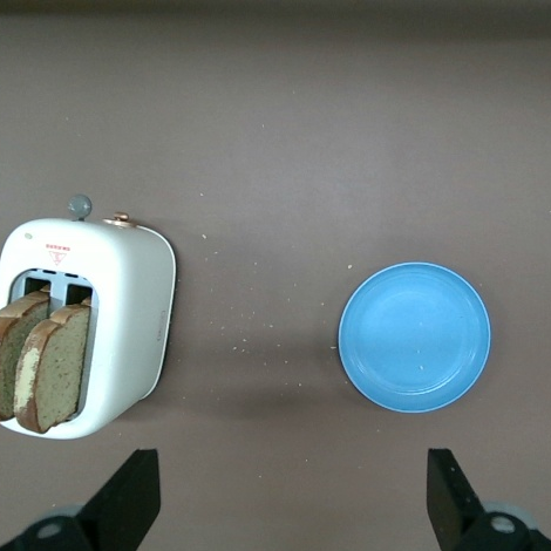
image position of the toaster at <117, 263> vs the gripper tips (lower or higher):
higher
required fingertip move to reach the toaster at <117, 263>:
left: 19.3 cm, then up: 6.0 cm, then forward: 28.7 cm
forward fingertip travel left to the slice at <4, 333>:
21.7 cm
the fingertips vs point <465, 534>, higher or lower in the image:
higher
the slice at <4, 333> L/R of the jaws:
left
